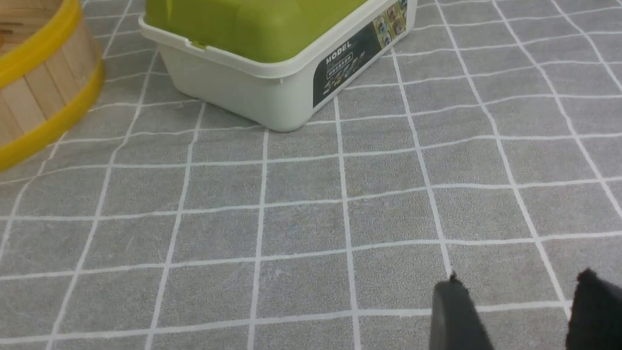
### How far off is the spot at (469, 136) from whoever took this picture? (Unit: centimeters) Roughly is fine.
About 35 centimeters.

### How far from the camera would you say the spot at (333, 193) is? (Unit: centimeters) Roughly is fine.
Close to 32 centimeters.

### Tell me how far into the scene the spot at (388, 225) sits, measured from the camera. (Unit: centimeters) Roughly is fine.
29 centimeters or so.

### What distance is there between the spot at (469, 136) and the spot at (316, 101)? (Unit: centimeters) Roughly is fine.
Around 10 centimeters.

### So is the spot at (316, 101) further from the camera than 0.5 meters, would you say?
no

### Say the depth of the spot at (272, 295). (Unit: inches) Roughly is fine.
11 inches, roughly.

